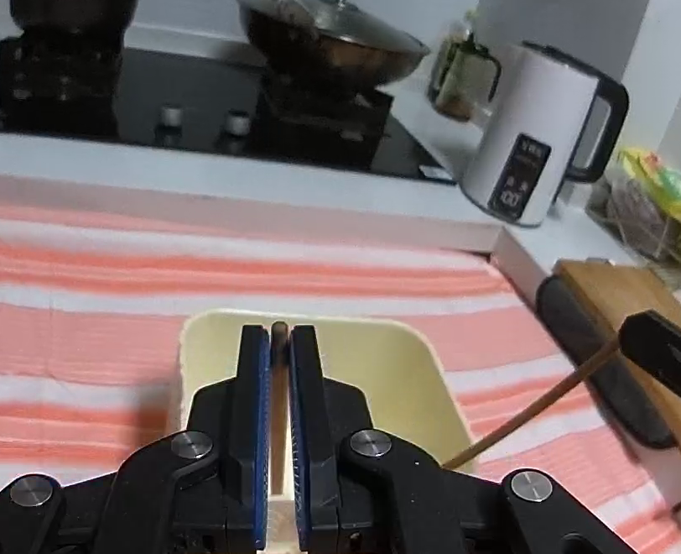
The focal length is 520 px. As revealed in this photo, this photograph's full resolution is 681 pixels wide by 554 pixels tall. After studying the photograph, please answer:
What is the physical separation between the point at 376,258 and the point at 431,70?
2.420 ft

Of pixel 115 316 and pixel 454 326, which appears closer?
pixel 115 316

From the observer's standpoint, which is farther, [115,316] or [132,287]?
[132,287]

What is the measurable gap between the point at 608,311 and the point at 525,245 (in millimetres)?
160

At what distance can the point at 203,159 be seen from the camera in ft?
1.969

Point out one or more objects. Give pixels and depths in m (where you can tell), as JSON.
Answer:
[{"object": "chopstick", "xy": [278, 436]}, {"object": "cream container", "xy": [413, 352], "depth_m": 0.351}]

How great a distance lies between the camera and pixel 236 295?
1.672 feet

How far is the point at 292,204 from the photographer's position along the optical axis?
0.582 m

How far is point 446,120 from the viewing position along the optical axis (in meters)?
1.072

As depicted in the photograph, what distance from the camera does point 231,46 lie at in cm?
97.8

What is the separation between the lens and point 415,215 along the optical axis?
0.655 meters

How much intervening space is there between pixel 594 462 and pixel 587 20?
75.3 centimetres

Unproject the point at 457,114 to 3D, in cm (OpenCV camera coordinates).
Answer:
(27.0, -35.6, 110.5)

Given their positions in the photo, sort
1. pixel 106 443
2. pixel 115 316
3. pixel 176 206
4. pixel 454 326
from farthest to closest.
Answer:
1. pixel 454 326
2. pixel 176 206
3. pixel 115 316
4. pixel 106 443

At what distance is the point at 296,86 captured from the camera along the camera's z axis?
77.3 centimetres

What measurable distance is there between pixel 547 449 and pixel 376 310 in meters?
0.236

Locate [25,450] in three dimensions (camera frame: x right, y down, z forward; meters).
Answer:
(-0.214, 0.130, 0.301)

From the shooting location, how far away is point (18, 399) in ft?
1.079
